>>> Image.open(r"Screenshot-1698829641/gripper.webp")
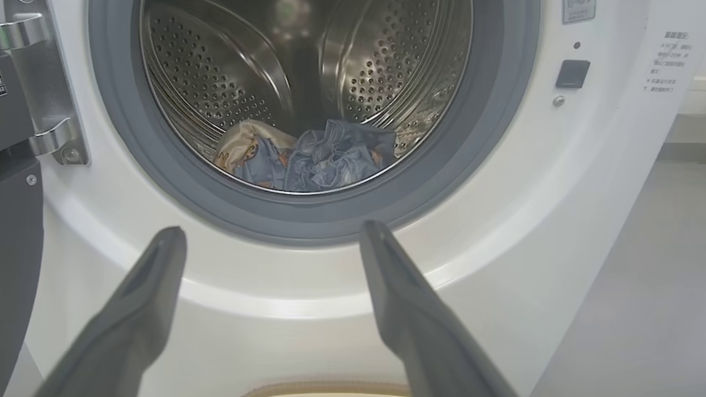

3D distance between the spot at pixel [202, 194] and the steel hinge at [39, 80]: 6.0 inches
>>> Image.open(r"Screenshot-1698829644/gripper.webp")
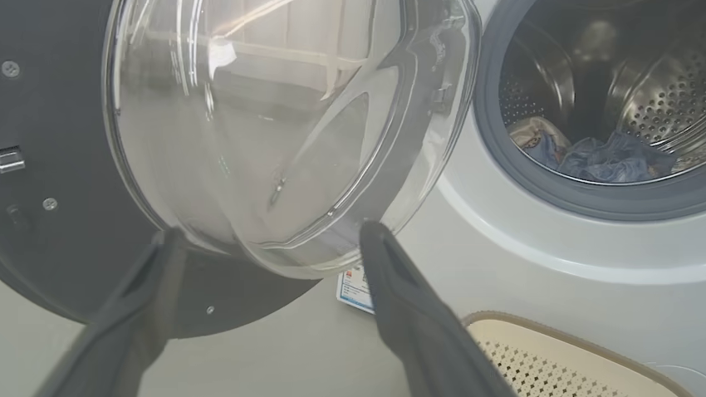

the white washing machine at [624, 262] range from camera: 22.1 inches
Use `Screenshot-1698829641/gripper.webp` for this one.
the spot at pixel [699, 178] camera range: 53.0 inches
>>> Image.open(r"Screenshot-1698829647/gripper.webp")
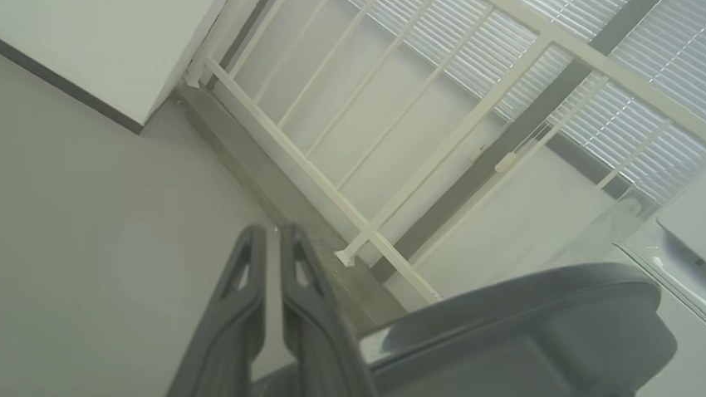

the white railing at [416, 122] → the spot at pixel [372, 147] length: 6.8 inches
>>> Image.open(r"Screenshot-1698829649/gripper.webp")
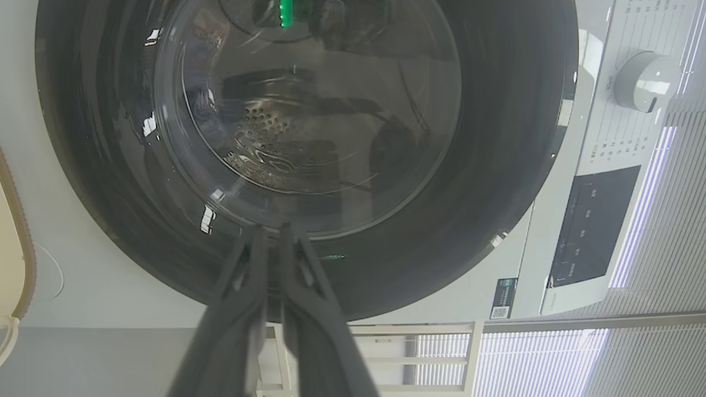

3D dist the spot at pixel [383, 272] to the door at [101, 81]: 13.6 inches
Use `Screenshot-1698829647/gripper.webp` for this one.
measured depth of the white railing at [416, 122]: 56.3 inches
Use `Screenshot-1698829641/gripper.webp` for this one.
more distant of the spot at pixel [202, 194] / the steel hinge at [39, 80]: the spot at pixel [202, 194]
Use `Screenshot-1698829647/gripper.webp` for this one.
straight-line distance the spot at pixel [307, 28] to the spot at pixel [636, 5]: 38.2 inches
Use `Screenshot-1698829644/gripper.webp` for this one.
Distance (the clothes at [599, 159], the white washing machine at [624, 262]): 7.2 inches
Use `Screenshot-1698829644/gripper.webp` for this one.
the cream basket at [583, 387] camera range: 23.6 inches
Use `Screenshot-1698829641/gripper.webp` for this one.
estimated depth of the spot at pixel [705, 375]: 27.7 inches
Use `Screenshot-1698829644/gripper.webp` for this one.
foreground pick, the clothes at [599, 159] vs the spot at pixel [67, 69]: the spot at pixel [67, 69]
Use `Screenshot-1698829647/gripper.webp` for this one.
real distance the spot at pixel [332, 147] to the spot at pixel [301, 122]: 5.9 inches
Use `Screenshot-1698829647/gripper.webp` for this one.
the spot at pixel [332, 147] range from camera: 58.3 inches
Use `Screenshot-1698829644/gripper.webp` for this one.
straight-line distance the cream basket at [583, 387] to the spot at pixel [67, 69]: 27.4 inches
